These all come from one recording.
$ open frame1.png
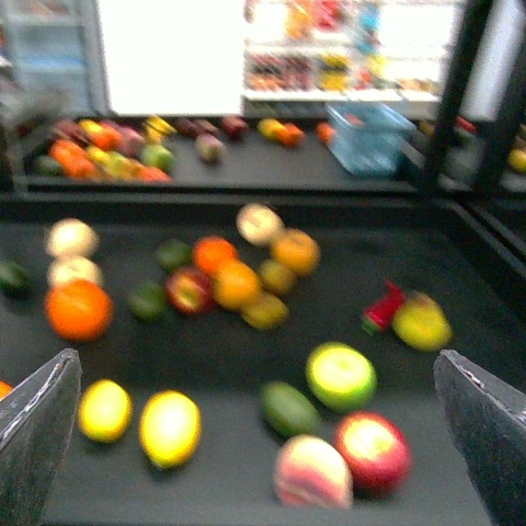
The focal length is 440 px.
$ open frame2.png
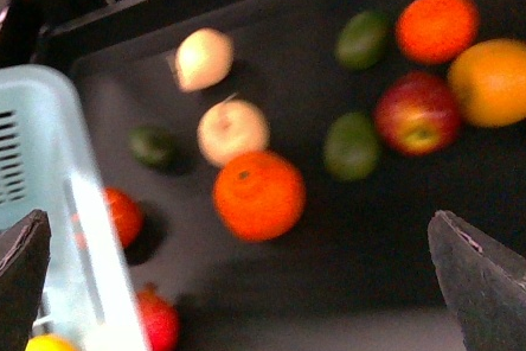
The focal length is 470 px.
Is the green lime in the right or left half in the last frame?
right
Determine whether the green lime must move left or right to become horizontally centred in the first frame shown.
right
